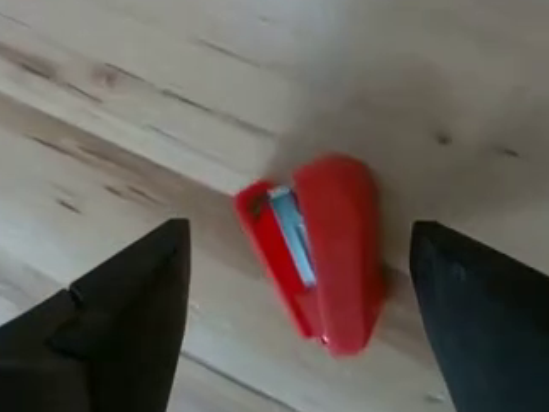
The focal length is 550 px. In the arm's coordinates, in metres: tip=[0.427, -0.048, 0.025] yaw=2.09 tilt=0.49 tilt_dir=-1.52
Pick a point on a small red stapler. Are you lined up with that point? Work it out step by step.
Small red stapler: pixel (315, 254)
Spot straight below the gripper: (314, 251)
Offset right in the picture ≈ 0.001 m
Offset up in the picture ≈ 0.000 m
Picture right, in the arm's axes = (cos(yaw), sin(yaw)) = (cos(2.09), sin(2.09)) = (-0.496, 0.868)
Picture up, in the arm's axes = (-sin(yaw), cos(yaw)) = (-0.868, -0.496)
Move = offset right × picture right + offset up × picture up = 0.001 × (-0.496, 0.868) + 0.000 × (-0.868, -0.496) = (0.000, 0.001) m
Target = tip + move = (0.427, -0.048) + (0.000, 0.001) = (0.427, -0.047) m
Distance to move = √(0.000² + 0.001²) = 0.001 m
Lined up (within 0.02 m)? 0.001 < 0.02, so yes
